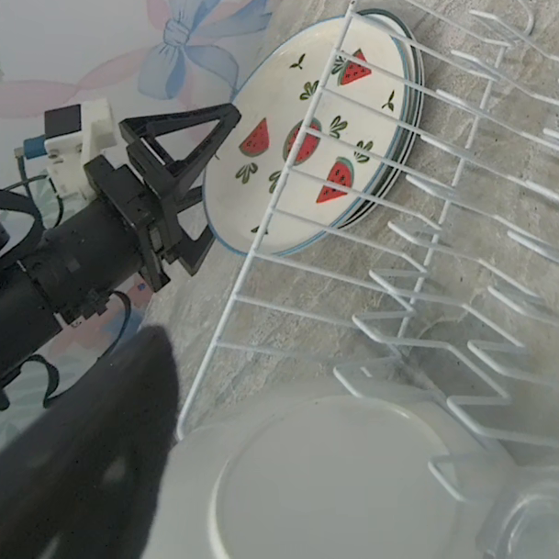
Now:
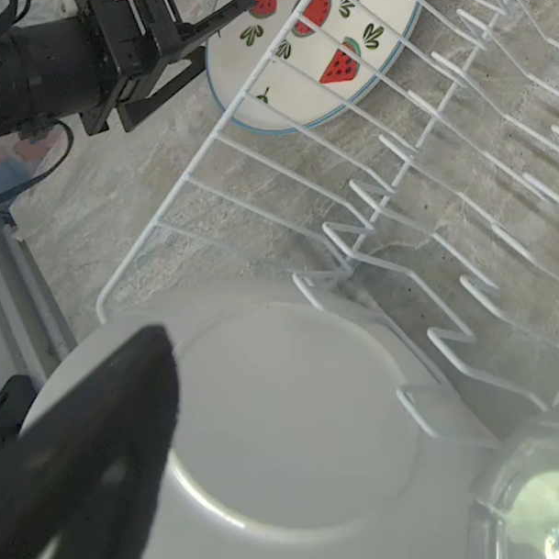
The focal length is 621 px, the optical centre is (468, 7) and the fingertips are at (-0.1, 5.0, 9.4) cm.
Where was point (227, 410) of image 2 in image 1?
[277, 504]
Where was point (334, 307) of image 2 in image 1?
[379, 392]
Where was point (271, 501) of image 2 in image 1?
out of view
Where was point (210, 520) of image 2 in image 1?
out of view
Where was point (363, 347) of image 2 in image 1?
[405, 425]
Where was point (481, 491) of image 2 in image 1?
[487, 542]
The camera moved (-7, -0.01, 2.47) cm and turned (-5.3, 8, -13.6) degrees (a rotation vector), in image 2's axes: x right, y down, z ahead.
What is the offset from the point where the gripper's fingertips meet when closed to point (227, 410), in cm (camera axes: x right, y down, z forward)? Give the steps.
In image 1: (277, 504)
Lens distortion: small
With the camera's turn undone = (277, 504) rotated by (5.3, -8, 13.6) degrees = (86, 378)
Shift in x = 86 - 227 = -141 px
Pixels from centre = 86 - 468 = -382 px
Depth = (focal length × move right - pixels from centre × move ahead) / shift = (621 × (-7) - (-382) × 2.47) / (-141) = (-4347 - (-943.54)) / (-141) = -3403.46 / (-141) = 24.1 cm
Right of the camera ≈ -9.3 cm
Down from the camera ≈ 14.6 cm
From the fingertips = (right, down, depth) - fingertips = (-9.3, 14.6, 24.1) - (-0.1, 5.0, 9.4) = (-9.2, 9.6, 14.7) cm
If I closed now, would that point be between the fingertips? no
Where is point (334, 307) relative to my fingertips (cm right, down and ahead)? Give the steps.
In image 1: (379, 392)
Lens distortion: small
With the camera's turn undone = (379, 392) rotated by (5.3, -8, 13.6) degrees = (214, 289)
Shift in x = 214 - 334 = -120 px
Pixels from centre = 214 - 468 = -254 px
Depth = (focal length × move right - pixels from centre × move ahead) / shift = (621 × (-7) - (-254) × 2.47) / (-120) = (-4347 - (-627.38)) / (-120) = -3719.62 / (-120) = 31.0 cm
Right of the camera ≈ -6.6 cm
Down from the camera ≈ 14.0 cm
From the fingertips = (right, down, depth) - fingertips = (-6.6, 14.0, 31.0) - (-0.1, 5.0, 9.4) = (-6.5, 9.0, 21.6) cm
If I closed now, would that point be between the fingertips? no
